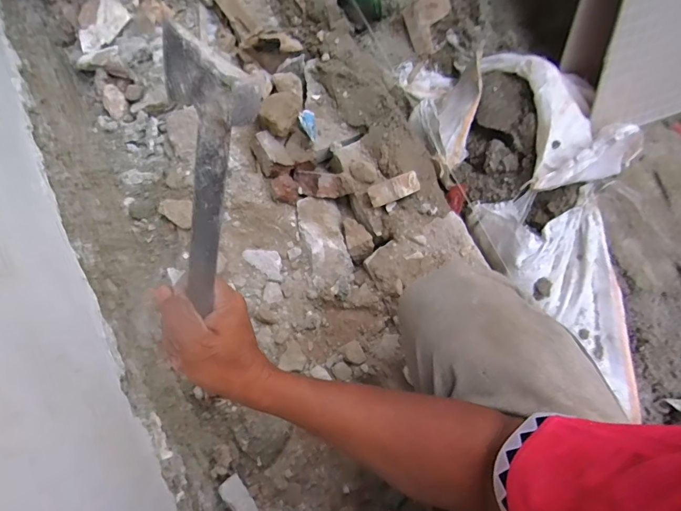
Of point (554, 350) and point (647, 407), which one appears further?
point (647, 407)

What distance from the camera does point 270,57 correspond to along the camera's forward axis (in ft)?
2.83

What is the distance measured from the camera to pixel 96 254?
0.64m

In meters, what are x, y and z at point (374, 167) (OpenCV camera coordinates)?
(0.065, -0.169, 0.785)

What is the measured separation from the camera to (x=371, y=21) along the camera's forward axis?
99.0cm

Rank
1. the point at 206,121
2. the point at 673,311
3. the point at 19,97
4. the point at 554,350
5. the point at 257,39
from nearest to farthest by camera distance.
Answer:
1. the point at 206,121
2. the point at 554,350
3. the point at 19,97
4. the point at 673,311
5. the point at 257,39

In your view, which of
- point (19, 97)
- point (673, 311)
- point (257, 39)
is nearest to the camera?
point (19, 97)

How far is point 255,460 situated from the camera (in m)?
0.64

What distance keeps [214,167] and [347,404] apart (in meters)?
0.23

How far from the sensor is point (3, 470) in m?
0.32

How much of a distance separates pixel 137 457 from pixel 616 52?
0.99 meters

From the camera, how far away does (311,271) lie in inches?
29.36

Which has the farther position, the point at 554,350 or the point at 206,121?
the point at 554,350

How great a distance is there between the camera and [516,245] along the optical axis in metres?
0.72

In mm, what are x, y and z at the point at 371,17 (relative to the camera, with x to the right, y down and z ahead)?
(75, -573, 985)

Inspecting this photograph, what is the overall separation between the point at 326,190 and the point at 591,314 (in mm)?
532

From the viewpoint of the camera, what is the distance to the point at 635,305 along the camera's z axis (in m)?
0.71

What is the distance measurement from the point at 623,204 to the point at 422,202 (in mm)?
371

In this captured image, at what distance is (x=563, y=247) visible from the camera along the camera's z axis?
0.73 m

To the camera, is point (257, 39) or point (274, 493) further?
point (257, 39)

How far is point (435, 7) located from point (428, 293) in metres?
0.77

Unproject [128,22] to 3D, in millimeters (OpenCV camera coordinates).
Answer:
(-425, -467, 821)

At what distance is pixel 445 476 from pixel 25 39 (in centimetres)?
98.1
